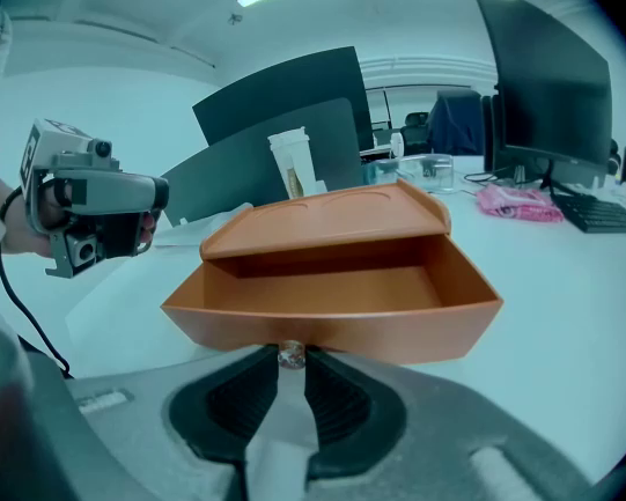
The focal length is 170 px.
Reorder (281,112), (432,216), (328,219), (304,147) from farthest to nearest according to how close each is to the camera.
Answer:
(281,112), (304,147), (328,219), (432,216)

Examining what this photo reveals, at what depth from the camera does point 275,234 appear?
0.182 m

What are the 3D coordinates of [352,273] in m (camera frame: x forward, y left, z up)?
(0.203, -0.046, -0.027)

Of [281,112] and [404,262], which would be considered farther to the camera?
[281,112]

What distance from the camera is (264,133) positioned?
432 mm

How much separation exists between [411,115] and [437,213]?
2.671 meters

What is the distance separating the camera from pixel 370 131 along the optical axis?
0.560 m

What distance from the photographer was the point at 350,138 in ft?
1.355

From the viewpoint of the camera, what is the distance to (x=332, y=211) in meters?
0.201

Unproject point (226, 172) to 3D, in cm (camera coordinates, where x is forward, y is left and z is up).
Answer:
(50.8, 28.2, 26.1)

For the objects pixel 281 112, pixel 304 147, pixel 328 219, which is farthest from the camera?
pixel 281 112

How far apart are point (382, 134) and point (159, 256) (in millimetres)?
3713

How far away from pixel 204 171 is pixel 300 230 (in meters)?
0.558

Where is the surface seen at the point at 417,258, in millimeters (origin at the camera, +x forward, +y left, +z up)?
(199, -127, -9)

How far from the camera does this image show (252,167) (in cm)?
49.2

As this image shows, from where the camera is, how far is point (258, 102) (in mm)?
498

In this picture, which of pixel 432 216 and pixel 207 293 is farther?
pixel 207 293

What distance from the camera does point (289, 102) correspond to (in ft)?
1.648

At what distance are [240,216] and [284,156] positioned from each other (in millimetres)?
189

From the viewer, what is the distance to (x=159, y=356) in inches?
5.87

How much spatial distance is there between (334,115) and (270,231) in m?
0.394

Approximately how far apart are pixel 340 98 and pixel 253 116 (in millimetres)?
352

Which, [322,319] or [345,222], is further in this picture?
[345,222]
